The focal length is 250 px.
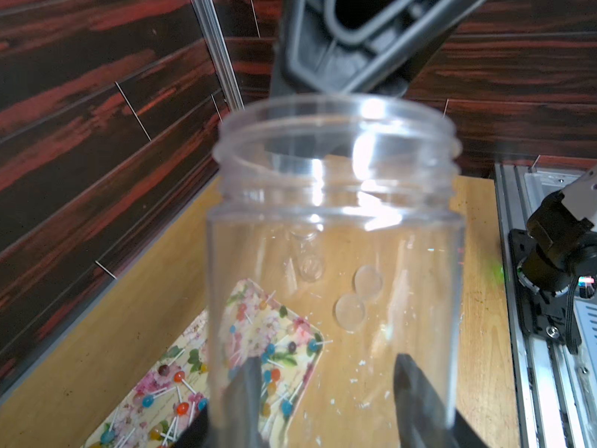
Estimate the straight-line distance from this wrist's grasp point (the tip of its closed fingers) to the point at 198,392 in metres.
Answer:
0.357

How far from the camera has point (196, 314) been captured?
45.4 centimetres

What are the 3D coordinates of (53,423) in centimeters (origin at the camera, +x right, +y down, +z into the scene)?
(-34.0, 26.0, 38.4)

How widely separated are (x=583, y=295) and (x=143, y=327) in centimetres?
70.8

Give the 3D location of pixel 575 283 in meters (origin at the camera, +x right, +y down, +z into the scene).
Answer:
(0.378, 0.075, 0.303)

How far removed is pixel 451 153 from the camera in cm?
6.1

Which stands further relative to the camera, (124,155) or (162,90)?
(162,90)

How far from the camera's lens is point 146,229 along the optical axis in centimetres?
59.0

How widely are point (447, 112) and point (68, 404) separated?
2.758ft

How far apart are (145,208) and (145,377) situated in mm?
326

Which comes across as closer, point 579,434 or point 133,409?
point 579,434

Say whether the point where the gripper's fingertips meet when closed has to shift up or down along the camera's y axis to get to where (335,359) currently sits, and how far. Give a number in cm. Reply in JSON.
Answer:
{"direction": "up", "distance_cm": 2.2}

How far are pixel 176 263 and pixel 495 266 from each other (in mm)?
612

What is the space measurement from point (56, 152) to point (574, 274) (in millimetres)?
771

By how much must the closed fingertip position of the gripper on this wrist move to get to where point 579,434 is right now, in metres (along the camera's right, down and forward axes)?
(0.322, 0.181, 0.165)

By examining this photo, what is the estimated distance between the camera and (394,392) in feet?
0.180

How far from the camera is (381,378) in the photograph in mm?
56

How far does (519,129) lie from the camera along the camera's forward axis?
1.654 feet

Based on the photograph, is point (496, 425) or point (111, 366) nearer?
point (496, 425)

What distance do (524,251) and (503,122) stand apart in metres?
0.275

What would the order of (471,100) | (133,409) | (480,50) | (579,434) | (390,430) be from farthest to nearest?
(471,100) > (480,50) > (133,409) > (579,434) > (390,430)

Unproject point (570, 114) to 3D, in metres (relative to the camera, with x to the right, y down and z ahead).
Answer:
(0.548, -0.208, 0.452)

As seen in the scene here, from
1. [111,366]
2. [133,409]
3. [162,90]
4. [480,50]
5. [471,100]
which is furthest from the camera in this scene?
[162,90]

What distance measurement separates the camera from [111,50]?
47.8 centimetres

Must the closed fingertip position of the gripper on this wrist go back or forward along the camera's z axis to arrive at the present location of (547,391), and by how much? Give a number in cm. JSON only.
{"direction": "forward", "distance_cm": 19.6}

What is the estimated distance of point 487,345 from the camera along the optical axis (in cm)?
34.0

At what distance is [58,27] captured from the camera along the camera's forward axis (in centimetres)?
41.4
